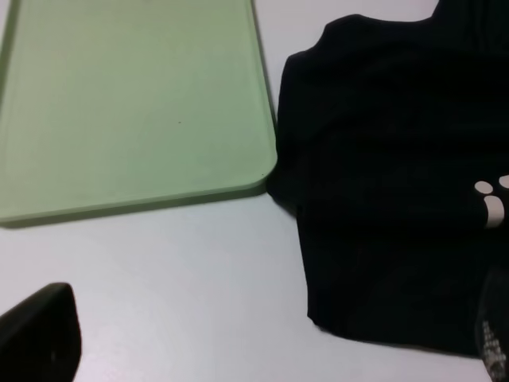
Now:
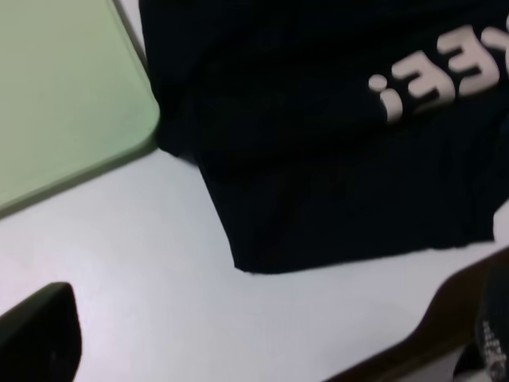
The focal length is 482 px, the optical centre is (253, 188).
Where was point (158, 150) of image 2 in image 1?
[265, 194]
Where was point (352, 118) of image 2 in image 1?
[452, 212]
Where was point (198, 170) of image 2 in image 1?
[295, 222]
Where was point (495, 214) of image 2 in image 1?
out of view
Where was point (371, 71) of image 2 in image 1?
[480, 176]
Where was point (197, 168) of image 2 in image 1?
[295, 220]
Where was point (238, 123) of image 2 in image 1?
[343, 188]
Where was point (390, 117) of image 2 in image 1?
[490, 221]
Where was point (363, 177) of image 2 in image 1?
[452, 270]
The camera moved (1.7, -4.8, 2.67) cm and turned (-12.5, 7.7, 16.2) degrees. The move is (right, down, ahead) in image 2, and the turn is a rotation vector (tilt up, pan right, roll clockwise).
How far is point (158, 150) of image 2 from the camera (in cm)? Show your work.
Same point in image 1: (265, 194)
Lens distortion: small
Without the rotation = (265, 194) rotated by (12.5, -7.7, -16.2) degrees = (186, 94)
Shift in y = 94 - 150 = -56 px
Pixels from centre = 94 - 188 = -94 px
Depth = (focal length * move down - pixels from centre * move ahead) / shift = (482 * (-4.8) - (-94) * 2.67) / (-56) = (-2313.6 - (-250.98)) / (-56) = -2062.62 / (-56) = 36.8 cm
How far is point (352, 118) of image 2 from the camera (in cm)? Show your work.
Same point in image 1: (452, 212)
Lens distortion: small
Without the rotation = (452, 212) rotated by (12.5, -7.7, -16.2) degrees = (368, 62)
Shift in y = 62 - 118 = -56 px
Pixels from centre = 62 - 188 = -126 px
Depth = (focal length * move down - pixels from centre * move ahead) / shift = (482 * (-4.8) - (-126) * 2.67) / (-56) = (-2313.6 - (-336.42)) / (-56) = -1977.18 / (-56) = 35.3 cm
